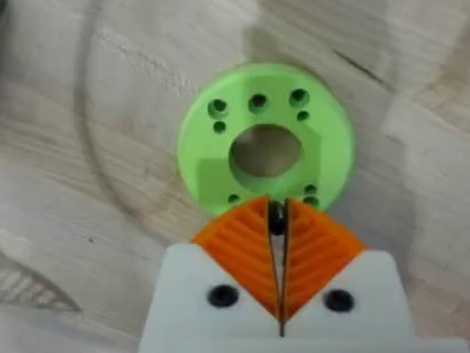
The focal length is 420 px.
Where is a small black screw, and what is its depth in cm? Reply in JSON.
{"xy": [223, 296], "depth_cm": 14.8}
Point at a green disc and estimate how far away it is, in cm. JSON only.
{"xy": [263, 93], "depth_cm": 19.4}
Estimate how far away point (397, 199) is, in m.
0.244
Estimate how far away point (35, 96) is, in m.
0.212
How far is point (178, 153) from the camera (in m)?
0.208
